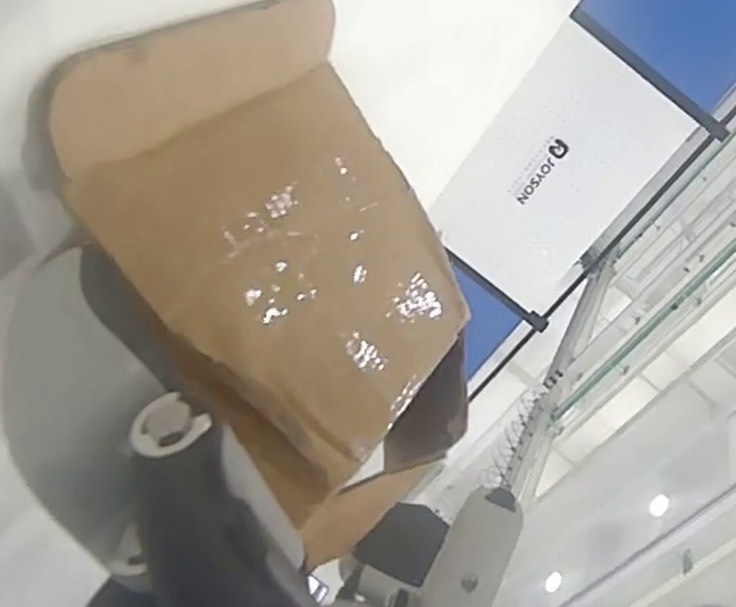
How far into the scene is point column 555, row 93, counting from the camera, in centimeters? Seen from the camera, point column 555, row 93 lies at a depth of 292.4 centimeters.
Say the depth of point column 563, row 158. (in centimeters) From where the picture was taken, point column 563, row 158 is about 303.3 centimeters away.
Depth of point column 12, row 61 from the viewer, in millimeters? The estimated depth of point column 12, row 61 from the camera is 107 millimeters.
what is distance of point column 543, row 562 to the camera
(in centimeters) The depth of point column 543, row 562 is 647.5 centimeters.
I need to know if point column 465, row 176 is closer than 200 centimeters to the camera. No.
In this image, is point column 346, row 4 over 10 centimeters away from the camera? Yes.
